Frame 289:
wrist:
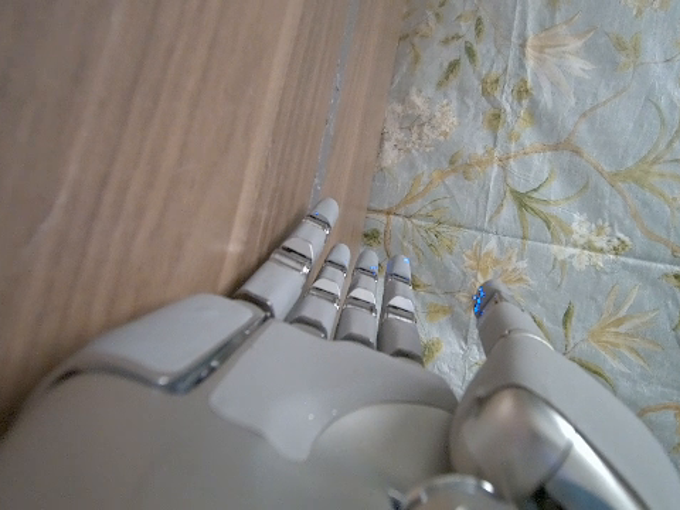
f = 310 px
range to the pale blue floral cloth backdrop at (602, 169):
0.398 metres.
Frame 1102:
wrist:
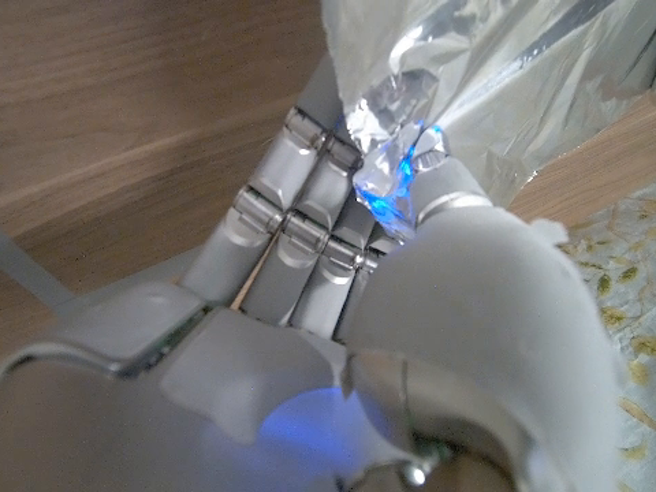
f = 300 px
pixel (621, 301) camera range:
0.409 metres.
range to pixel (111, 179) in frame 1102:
0.207 metres.
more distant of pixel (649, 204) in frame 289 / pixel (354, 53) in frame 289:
Pixel (649, 204) in frame 289.
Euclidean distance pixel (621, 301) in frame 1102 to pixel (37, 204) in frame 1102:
0.626 metres.
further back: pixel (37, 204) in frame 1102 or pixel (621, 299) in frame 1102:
Pixel (621, 299) in frame 1102.
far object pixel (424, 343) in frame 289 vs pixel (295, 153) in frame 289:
Pixel (424, 343) in frame 289.
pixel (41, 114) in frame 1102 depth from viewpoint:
0.174 metres.
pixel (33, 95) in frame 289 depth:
0.063 metres.
